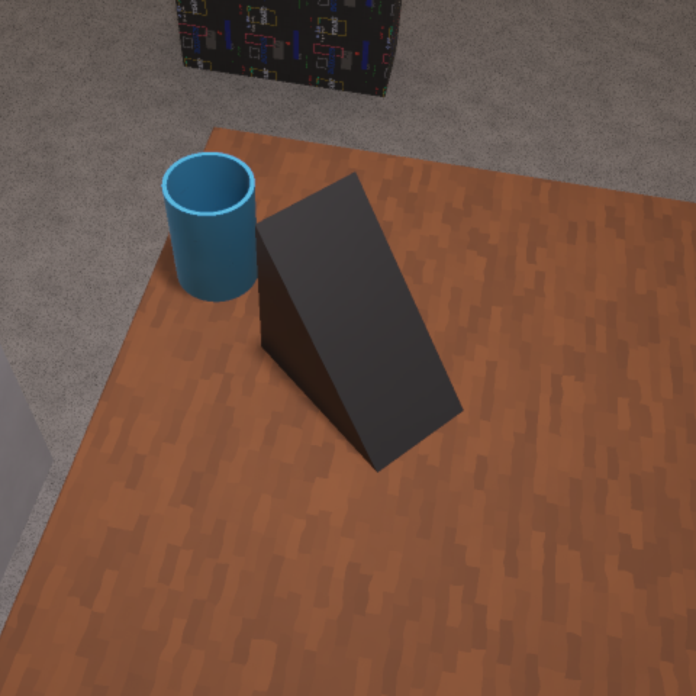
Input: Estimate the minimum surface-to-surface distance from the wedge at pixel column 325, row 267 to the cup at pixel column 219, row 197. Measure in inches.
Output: 1.9
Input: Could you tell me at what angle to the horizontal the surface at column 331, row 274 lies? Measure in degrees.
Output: 44
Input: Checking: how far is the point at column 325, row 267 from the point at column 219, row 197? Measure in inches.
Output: 5.6
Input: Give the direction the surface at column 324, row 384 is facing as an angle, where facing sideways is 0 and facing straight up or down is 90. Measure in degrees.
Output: 0
